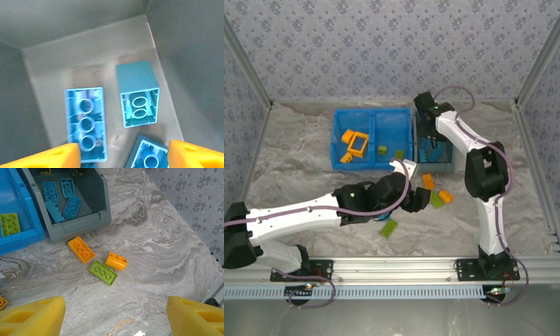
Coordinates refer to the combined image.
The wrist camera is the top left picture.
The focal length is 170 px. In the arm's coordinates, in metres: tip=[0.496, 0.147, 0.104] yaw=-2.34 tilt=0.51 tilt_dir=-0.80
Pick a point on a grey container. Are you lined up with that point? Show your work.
Grey container: at (90, 4)
Going straight down, the gripper lands at: (121, 125)
Gap right in the image ≈ -0.022 m
Gap up in the image ≈ 0.096 m
Image right, in the arm's axes = (cos(yaw), sin(yaw)) = (cos(-2.34), sin(-2.34)) = (-0.696, -0.718)
Image up, in the arm's axes = (-sin(yaw), cos(yaw)) = (0.718, -0.696)
Move = gap right * image right + gap up * image up = -0.022 * (-0.696, -0.718) + 0.096 * (0.718, -0.696) = (0.084, -0.051) m
New position = tip + move = (0.496, 0.147) + (0.084, -0.051) = (0.580, 0.096) m
Distance to move = sqrt(0.084^2 + (-0.051)^2) = 0.098 m
Lined up (within 0.02 m)? 0.098 >= 0.02, so no
